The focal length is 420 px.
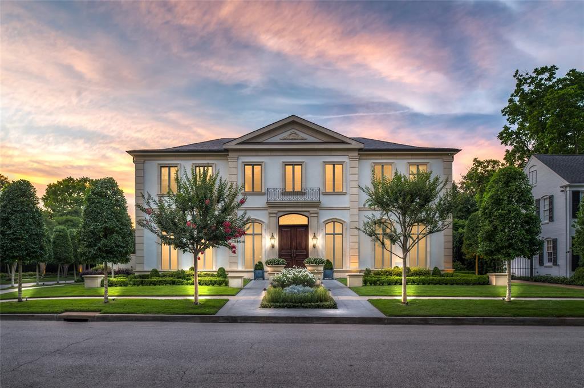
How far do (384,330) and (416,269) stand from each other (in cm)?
1651

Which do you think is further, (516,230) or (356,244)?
(356,244)

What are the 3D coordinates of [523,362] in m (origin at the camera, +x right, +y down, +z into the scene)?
(4.73, 3.44, 8.53)

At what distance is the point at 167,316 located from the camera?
13.8m

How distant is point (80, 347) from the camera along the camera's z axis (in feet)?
32.0

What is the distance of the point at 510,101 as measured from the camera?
41.3 meters

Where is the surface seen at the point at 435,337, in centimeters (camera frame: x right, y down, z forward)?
(378, 378, 1103)

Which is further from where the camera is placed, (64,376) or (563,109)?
(563,109)

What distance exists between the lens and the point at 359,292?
1981 centimetres

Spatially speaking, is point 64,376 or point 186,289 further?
point 186,289

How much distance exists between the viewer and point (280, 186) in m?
29.9

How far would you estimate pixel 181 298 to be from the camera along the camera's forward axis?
1812 centimetres

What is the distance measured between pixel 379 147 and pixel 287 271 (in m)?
15.1

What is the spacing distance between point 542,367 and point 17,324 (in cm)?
1430

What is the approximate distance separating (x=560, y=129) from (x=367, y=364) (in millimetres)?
37172

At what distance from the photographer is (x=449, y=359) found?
8742 mm

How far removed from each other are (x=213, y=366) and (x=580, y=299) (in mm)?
17228

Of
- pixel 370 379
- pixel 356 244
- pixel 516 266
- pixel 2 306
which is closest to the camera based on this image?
pixel 370 379

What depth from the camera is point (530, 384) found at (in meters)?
7.16

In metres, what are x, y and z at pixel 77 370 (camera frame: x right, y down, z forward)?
(-4.03, 3.32, 7.88)

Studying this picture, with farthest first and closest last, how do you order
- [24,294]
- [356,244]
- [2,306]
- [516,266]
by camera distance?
[516,266], [356,244], [24,294], [2,306]

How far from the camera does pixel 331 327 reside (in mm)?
12727

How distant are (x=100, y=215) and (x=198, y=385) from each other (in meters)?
11.7
